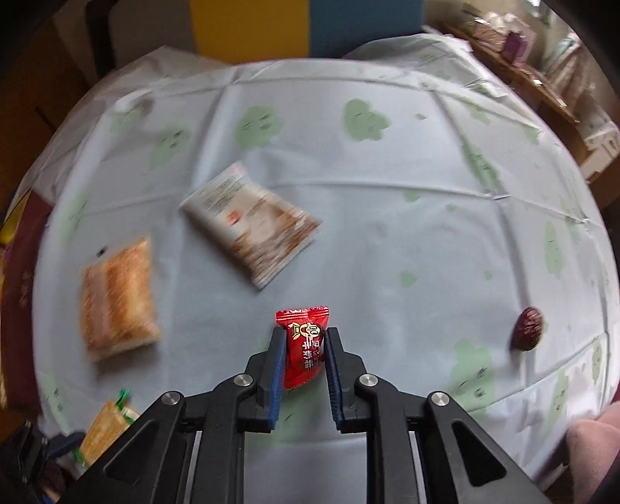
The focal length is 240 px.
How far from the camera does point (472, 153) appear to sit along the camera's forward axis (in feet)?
0.57

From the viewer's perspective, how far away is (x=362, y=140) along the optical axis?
0.18 m

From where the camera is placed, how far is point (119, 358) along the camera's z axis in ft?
0.41

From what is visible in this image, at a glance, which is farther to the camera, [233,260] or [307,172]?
[307,172]

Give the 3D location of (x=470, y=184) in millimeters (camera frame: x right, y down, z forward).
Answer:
(146, -76, 162)

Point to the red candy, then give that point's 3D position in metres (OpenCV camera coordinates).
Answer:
(303, 343), at (0.000, 0.035, 0.111)

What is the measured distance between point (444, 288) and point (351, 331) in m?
0.07

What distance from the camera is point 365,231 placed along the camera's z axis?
0.15 m

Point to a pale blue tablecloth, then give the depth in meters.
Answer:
[388,217], 0.153 meters

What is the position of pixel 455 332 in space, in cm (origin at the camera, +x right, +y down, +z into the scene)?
(9.7, 3.9, 12.7)

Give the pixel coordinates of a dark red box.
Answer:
[19, 295]

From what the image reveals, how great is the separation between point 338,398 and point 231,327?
0.08 m

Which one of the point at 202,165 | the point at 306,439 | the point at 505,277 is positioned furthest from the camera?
the point at 202,165

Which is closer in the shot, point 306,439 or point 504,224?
point 306,439

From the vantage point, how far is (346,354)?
0.09 m

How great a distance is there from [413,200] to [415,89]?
18.8cm

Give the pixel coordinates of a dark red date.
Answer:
(527, 328)

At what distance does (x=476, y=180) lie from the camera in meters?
0.16

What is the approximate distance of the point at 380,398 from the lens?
0.07 m

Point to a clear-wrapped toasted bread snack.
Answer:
(116, 299)

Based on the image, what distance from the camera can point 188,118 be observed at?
194 millimetres

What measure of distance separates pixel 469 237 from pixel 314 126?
0.522 ft
